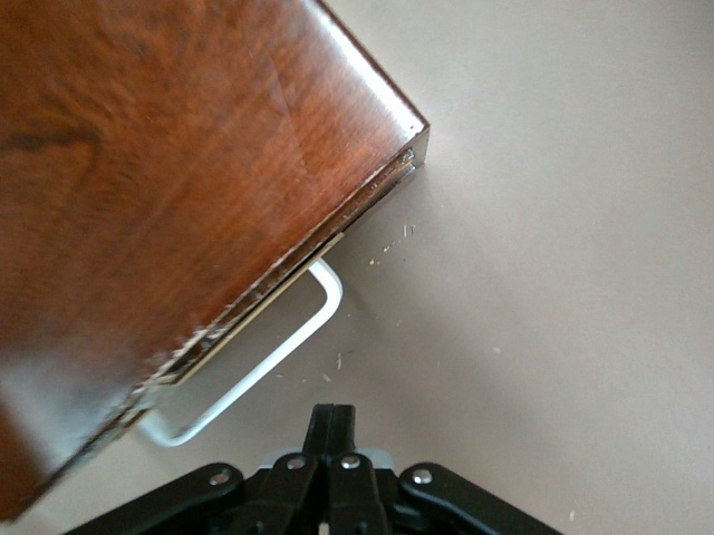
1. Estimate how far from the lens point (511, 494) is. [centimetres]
43.2 centimetres.
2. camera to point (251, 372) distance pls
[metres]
0.439 metres.
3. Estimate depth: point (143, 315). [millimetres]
211 millimetres.
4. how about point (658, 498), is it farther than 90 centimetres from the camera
No.
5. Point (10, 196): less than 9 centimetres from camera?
No.
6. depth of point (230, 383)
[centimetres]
44.7 centimetres.
